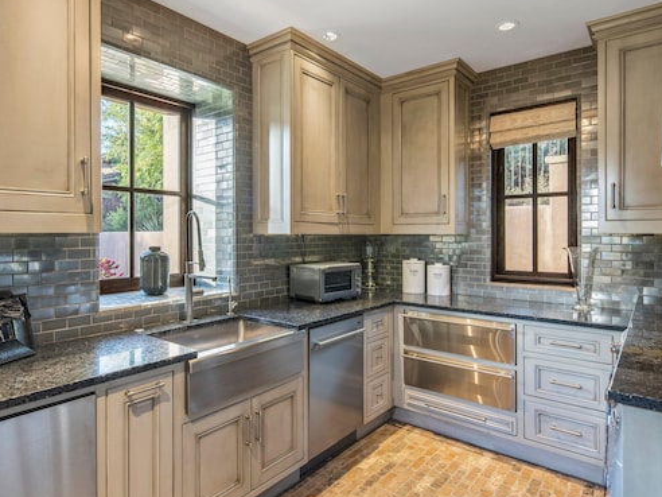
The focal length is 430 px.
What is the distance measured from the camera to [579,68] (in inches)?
124

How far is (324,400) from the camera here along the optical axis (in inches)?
102

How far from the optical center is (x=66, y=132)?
164 centimetres

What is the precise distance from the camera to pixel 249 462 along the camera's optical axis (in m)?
2.07

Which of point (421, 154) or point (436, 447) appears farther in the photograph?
point (421, 154)

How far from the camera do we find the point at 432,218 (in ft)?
11.2

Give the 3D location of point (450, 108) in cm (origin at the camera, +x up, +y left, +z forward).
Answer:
(103, -87, 331)

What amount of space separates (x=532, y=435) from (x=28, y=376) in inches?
107

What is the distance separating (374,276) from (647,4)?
101 inches

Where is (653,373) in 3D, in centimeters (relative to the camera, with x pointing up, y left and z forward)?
(-39, -98, 139)

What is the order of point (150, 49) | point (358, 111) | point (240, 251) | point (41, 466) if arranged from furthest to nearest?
1. point (358, 111)
2. point (240, 251)
3. point (150, 49)
4. point (41, 466)

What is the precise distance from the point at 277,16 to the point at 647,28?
2.08 metres

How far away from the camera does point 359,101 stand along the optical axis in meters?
3.41

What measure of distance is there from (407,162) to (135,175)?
6.70 feet

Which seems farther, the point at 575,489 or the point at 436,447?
the point at 436,447

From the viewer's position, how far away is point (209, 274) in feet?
9.30

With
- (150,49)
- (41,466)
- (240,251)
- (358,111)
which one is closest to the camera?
(41,466)

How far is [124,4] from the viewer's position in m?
2.18

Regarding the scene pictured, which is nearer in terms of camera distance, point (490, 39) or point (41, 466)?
point (41, 466)

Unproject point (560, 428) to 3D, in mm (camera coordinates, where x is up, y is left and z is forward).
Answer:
(-1068, -1347, 2626)

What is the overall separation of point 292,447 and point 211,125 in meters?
2.09

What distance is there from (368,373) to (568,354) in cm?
121

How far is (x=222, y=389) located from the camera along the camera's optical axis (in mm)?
1927
